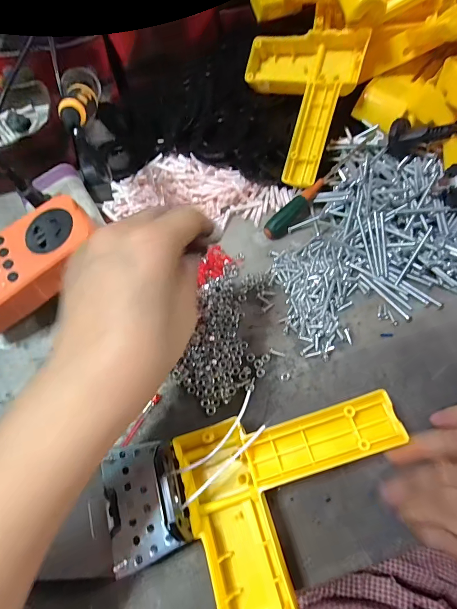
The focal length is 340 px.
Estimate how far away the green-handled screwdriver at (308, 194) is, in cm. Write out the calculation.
Edge pixels: (376, 129), (267, 238)
True span across the view: about 15.2 cm
Span in pixels = sqrt((376 - 267)^2 + (238 - 129)^2) = 154 px
Depth = focal length * true span / span in pixels = 340 * 15.2 / 154 = 33.6 cm
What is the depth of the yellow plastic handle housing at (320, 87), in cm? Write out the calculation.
Edge pixels: (333, 29), (290, 186)
True span across the view: about 16.7 cm
Span in pixels = sqrt((333 - 290)^2 + (186 - 29)^2) = 163 px
Depth = focal length * true span / span in pixels = 340 * 16.7 / 163 = 34.8 cm
